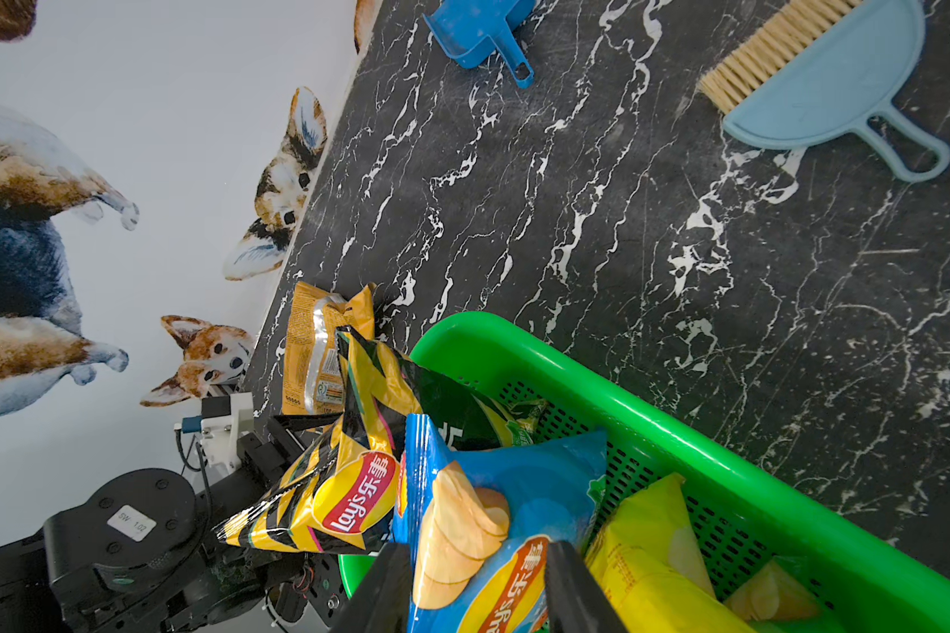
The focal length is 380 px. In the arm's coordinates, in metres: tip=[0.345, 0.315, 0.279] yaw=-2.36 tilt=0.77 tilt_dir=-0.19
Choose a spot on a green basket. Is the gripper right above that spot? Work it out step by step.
Green basket: at (922, 629)
Going straight down, the gripper lands at: (626, 452)
Gap right in the picture ≈ 0.144 m
Gap up in the picture ≈ -0.065 m
Picture right, in the arm's axes = (cos(yaw), sin(yaw)) = (cos(-2.36), sin(-2.36)) = (-0.710, -0.704)
Picture up, in the arm's axes = (-sin(yaw), cos(yaw)) = (0.704, -0.710)
Move = gap right * picture right + gap up * picture up = 0.144 * (-0.710, -0.704) + (-0.065) * (0.704, -0.710) = (-0.148, -0.055) m
New position = tip + move = (0.345, 0.315) + (-0.148, -0.055) = (0.197, 0.260) m
Distance to move = sqrt((-0.148)^2 + (-0.055)^2) = 0.158 m
Lined up (within 0.02 m)? 0.158 >= 0.02, so no
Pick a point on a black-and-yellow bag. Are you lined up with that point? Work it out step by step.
Black-and-yellow bag: at (327, 510)
Going straight down, the gripper lands at: (626, 452)
Gap right in the picture ≈ -0.143 m
Gap up in the picture ≈ -0.022 m
Picture right, in the arm's axes = (cos(yaw), sin(yaw)) = (cos(-2.36), sin(-2.36)) = (-0.710, -0.704)
Picture up, in the arm's axes = (-sin(yaw), cos(yaw)) = (0.704, -0.710)
Move = gap right * picture right + gap up * picture up = -0.143 * (-0.710, -0.704) + (-0.022) * (0.704, -0.710) = (0.086, 0.116) m
New position = tip + move = (0.345, 0.315) + (0.086, 0.116) = (0.431, 0.431) m
Distance to move = sqrt(0.086^2 + 0.116^2) = 0.144 m
Lined up (within 0.02 m)? 0.144 >= 0.02, so no
